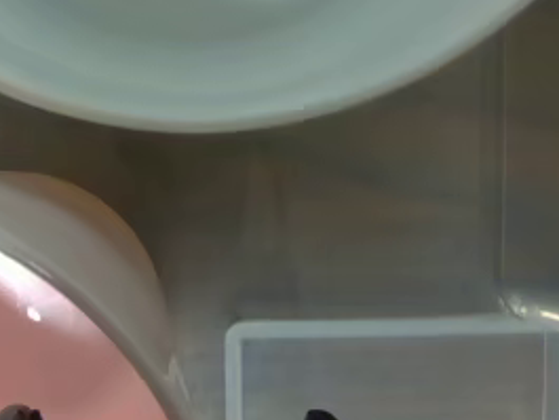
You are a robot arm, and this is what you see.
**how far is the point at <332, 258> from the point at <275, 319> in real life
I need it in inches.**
Looks like 0.7 inches.

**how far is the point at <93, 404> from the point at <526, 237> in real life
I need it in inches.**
Looks like 4.1 inches.

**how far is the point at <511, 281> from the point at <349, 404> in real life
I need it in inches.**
Looks like 1.8 inches.

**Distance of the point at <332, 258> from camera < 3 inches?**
No

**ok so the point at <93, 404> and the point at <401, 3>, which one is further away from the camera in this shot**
Farther: the point at <93, 404>

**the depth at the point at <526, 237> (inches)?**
The camera is 6.5 inches from the point at <526, 237>.

